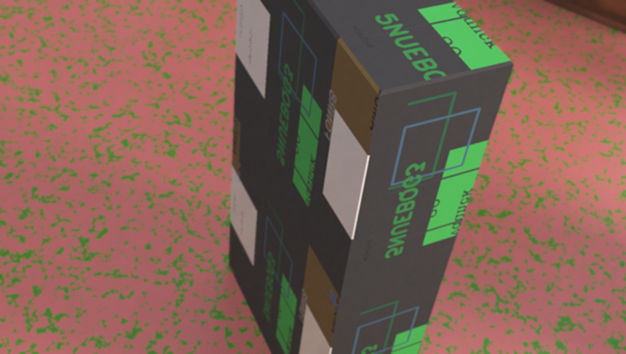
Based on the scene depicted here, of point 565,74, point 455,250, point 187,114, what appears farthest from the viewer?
point 565,74

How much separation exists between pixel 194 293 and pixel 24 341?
0.072 meters

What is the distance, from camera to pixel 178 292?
36.5 cm

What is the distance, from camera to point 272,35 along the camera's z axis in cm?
25.4

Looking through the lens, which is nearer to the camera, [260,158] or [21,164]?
[260,158]

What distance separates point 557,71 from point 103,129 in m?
0.268

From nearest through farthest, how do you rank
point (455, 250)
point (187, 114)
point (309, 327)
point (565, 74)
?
1. point (309, 327)
2. point (455, 250)
3. point (187, 114)
4. point (565, 74)

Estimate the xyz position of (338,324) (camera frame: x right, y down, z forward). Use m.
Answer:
(0.008, 0.047, 0.267)

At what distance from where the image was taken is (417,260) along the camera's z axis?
0.855 ft

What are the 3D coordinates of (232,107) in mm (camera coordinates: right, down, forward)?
(-44, -38, 453)

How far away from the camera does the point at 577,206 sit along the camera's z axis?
1.392 feet

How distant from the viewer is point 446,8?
0.226 metres

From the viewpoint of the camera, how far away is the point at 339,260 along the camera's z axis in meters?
0.249

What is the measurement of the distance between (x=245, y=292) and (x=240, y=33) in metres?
0.126

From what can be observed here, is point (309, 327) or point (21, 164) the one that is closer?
point (309, 327)

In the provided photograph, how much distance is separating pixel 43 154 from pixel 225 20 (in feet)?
0.489

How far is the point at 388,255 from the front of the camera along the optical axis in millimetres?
251

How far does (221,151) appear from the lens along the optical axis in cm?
42.9

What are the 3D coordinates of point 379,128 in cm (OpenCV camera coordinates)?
(1.7, -1.2, 20.7)

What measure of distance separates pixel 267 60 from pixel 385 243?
0.069m

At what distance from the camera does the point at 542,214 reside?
1.372ft

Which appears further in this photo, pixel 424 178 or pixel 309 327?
pixel 309 327

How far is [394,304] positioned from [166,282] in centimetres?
13.1
